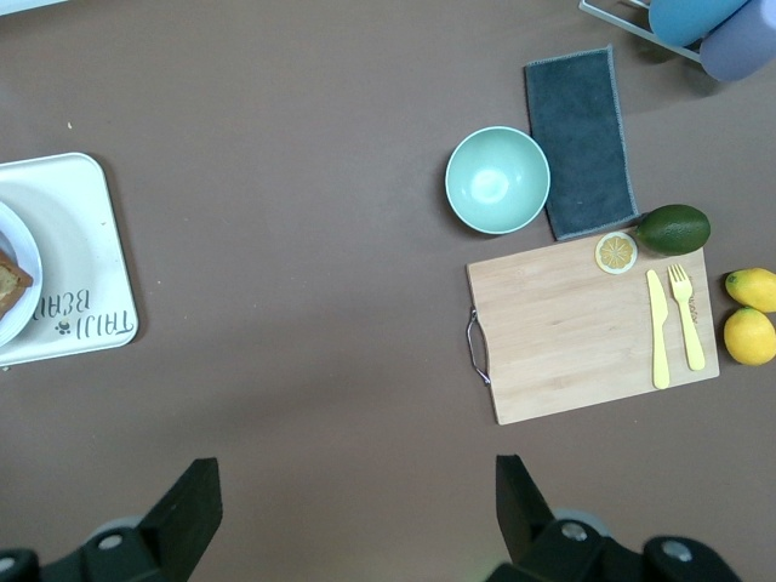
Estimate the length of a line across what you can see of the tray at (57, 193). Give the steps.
Real size ≈ 26.6 cm
Edge pixels: (38, 159), (71, 354)
Size in pixels = √((71 − 38)² + (354 − 159)²) = 198 px
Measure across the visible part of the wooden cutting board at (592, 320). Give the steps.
Real size ≈ 32.3 cm
Edge pixels: (485, 343), (708, 296)
Size in pixels = √((708 − 485)² + (343 − 296)²) = 228 px
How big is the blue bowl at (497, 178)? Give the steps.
Real size ≈ 13.3 cm
Edge pixels: (460, 217), (535, 142)
Size in pixels = √((535 − 460)² + (217 − 142)²) = 106 px
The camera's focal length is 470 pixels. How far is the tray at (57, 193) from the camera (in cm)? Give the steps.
Distance from the camera = focal length × real size / size in pixels = 470 × 26.6 / 198 = 63.1 cm
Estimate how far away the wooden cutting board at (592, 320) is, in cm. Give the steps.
Distance from the camera = focal length × real size / size in pixels = 470 × 32.3 / 228 = 66.6 cm
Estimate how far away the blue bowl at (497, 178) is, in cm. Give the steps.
Distance from the camera = focal length × real size / size in pixels = 470 × 13.3 / 106 = 59.0 cm
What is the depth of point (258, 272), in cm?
64.4
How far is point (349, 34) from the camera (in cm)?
61.3
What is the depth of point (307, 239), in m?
0.641
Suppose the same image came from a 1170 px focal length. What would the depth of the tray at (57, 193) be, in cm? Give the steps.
Distance from the camera = focal length × real size / size in pixels = 1170 × 26.6 / 198 = 157.2 cm
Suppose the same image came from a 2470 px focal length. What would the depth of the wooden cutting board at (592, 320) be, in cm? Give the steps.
Distance from the camera = focal length × real size / size in pixels = 2470 × 32.3 / 228 = 349.9 cm
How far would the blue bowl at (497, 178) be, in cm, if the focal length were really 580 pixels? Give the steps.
Distance from the camera = focal length × real size / size in pixels = 580 × 13.3 / 106 = 72.8 cm
